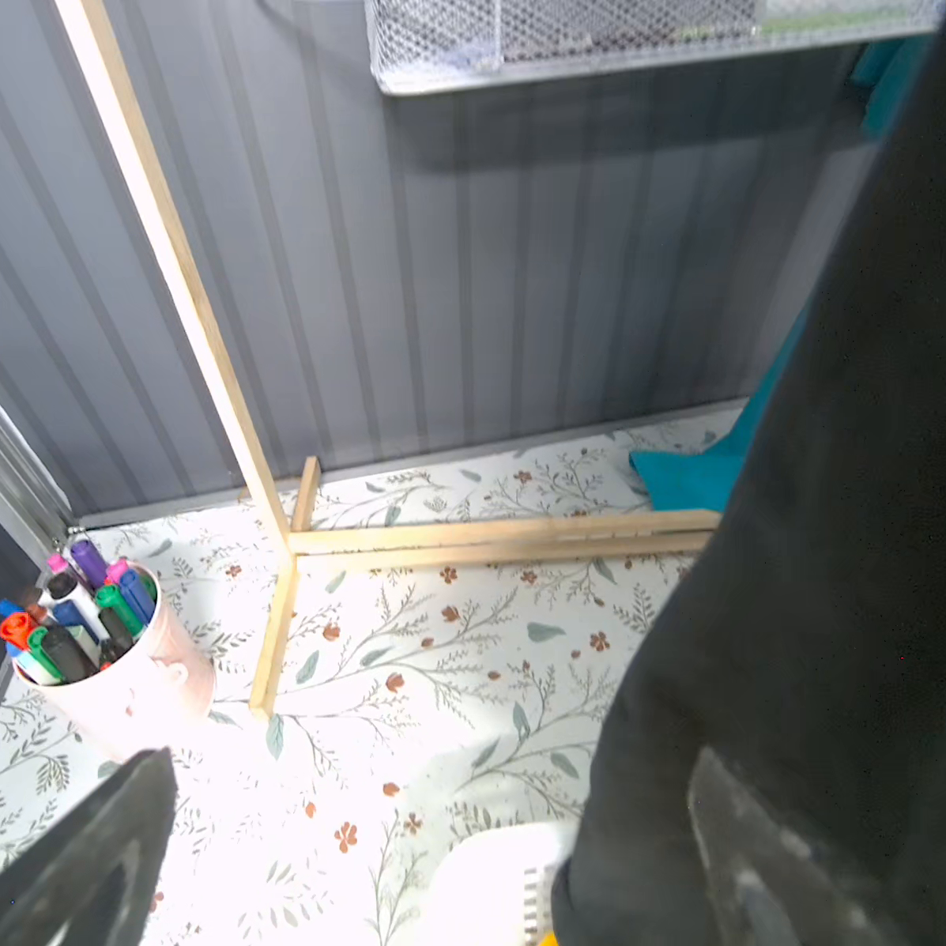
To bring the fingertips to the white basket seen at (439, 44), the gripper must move 0 inches right, 6 inches up and 12 inches forward.
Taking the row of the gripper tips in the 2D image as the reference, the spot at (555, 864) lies below it.
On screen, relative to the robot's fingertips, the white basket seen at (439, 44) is higher.
